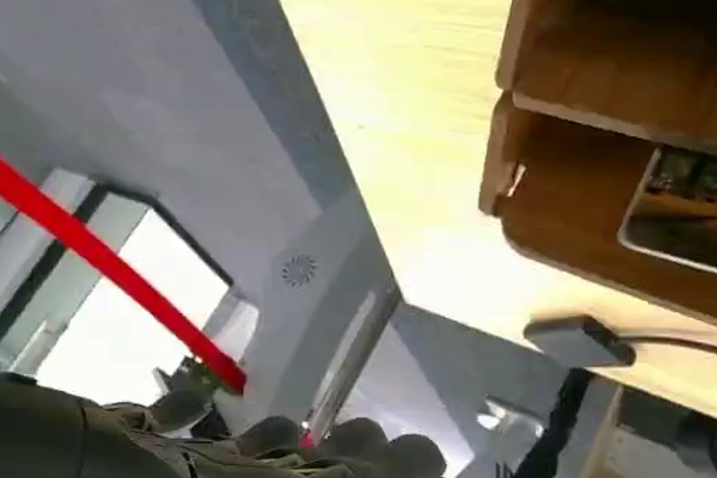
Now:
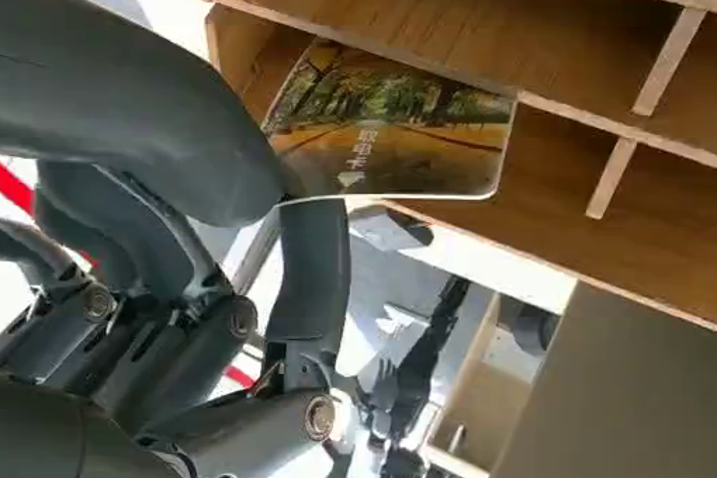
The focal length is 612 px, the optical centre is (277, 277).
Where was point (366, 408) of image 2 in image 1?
out of view
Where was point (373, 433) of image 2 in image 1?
out of view
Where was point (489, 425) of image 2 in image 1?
out of view
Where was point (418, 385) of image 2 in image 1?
out of view
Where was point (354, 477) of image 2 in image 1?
out of view
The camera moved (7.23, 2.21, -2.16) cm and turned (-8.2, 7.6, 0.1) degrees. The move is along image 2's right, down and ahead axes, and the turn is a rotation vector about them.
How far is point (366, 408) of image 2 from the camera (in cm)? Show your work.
In image 1: out of view, so can't triangulate
Estimated depth: about 187.9 cm
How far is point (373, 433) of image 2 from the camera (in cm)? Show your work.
In image 1: out of view, so can't triangulate
Estimated depth: about 184.1 cm
